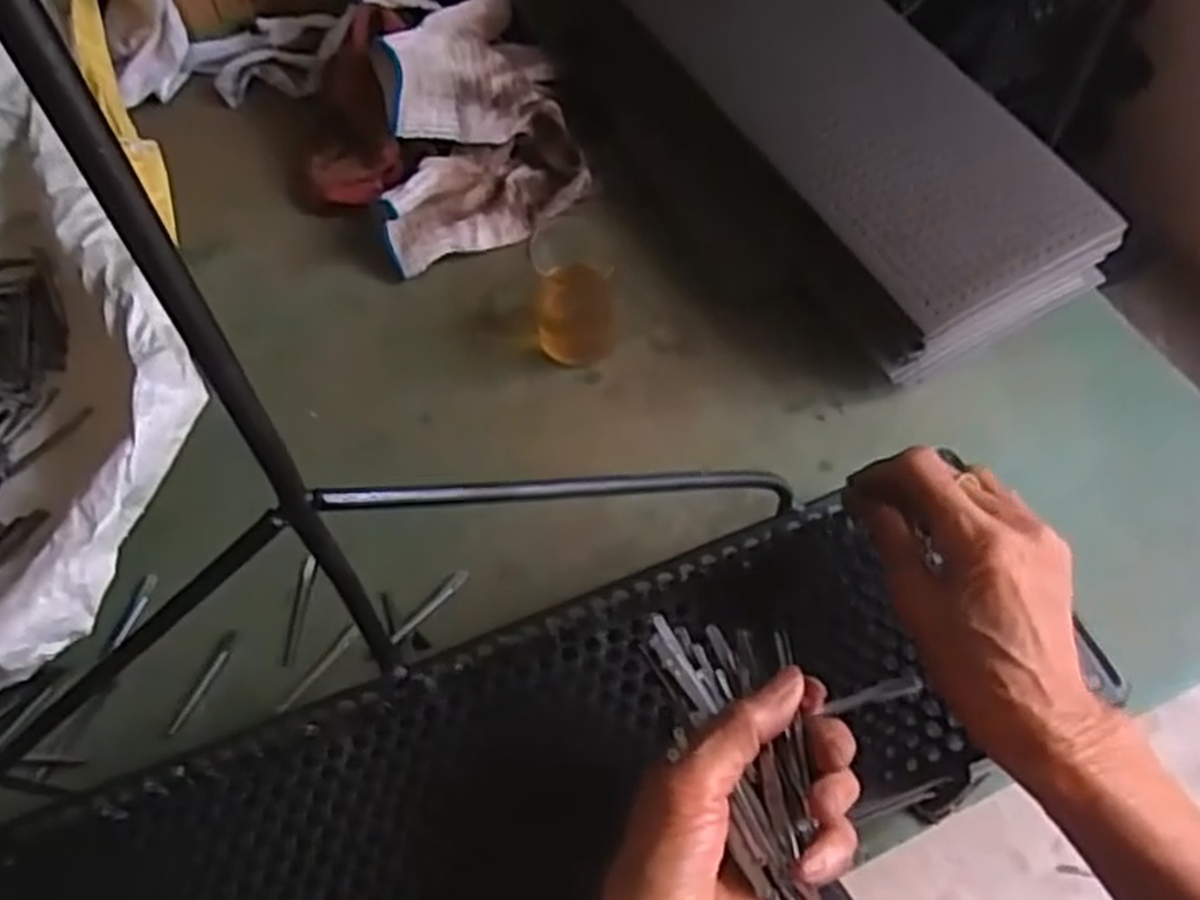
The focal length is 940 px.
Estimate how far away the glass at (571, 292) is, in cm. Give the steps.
Edges: (564, 216), (582, 368)
Actual size ~ 9.8 cm
Size in the image = sqrt((582 - 564)**2 + (368 - 216)**2) = 153 px
Depth = focal length * actual size / size in the image = 940 * 9.8 / 153 = 60.2 cm
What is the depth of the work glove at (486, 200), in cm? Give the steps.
Edges: (388, 247), (583, 151)
Actual size ~ 15.3 cm
Size in the image = sqrt((583 - 388)**2 + (247 - 151)**2) = 217 px
Depth = focal length * actual size / size in the image = 940 * 15.3 / 217 = 66.3 cm
